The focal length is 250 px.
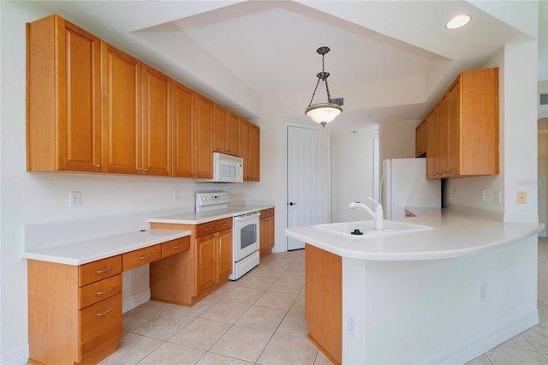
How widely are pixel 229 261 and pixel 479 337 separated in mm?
2390

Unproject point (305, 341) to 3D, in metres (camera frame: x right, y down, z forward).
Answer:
(0.24, 1.21, 1.92)

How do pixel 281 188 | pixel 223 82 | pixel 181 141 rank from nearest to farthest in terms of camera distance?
pixel 181 141, pixel 223 82, pixel 281 188

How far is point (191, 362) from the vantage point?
171cm

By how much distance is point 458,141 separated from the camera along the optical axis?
2307mm

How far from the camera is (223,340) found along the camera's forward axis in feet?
6.41

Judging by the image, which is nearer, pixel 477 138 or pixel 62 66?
pixel 62 66

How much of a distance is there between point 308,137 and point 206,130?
7.27 ft

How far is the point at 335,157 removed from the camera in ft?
21.4

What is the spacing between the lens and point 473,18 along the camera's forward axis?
1801 mm

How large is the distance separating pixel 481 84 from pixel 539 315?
2127mm

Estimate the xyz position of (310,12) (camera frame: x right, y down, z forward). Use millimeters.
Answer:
(317, -1480, 2189)

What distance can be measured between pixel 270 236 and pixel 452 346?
287cm

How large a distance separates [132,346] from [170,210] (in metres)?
1.41

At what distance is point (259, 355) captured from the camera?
1779 mm

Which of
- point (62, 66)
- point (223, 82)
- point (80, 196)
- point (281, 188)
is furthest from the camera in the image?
point (281, 188)

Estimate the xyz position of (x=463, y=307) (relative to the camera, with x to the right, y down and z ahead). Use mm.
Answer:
(1300, 854, 1724)

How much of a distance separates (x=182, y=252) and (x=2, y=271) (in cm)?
123

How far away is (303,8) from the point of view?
215cm

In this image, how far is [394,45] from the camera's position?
2795 mm

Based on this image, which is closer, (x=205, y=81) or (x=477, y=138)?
(x=477, y=138)

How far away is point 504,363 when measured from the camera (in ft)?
5.51

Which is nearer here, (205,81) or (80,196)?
(80,196)
